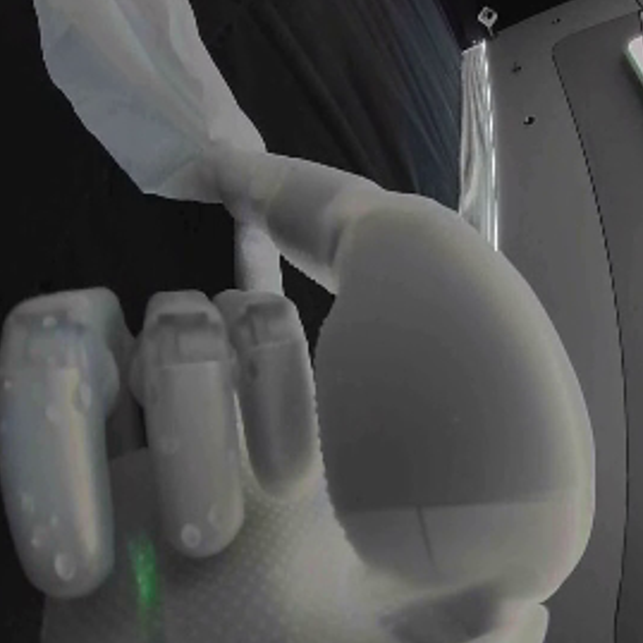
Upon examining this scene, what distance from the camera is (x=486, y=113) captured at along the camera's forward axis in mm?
1873

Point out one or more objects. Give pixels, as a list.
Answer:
- mask (113, 51)

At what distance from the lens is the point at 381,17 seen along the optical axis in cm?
119.2

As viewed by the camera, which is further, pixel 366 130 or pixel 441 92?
pixel 441 92

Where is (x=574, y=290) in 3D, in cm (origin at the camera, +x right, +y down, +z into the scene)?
(110.5, -7.1, 115.3)

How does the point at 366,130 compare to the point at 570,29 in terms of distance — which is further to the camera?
the point at 570,29

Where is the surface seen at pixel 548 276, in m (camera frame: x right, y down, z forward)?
(1.049, -0.135, 1.269)

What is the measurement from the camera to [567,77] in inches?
56.83

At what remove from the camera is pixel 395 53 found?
1.273 meters

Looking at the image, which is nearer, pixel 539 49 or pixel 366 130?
pixel 366 130

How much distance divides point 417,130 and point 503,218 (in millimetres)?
629

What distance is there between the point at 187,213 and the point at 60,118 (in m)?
0.257

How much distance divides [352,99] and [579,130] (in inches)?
54.97

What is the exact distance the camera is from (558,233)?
1.286m

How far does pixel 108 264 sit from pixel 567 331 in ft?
5.029

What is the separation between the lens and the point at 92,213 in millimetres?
407

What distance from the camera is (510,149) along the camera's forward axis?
1.645 metres

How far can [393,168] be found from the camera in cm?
119.1
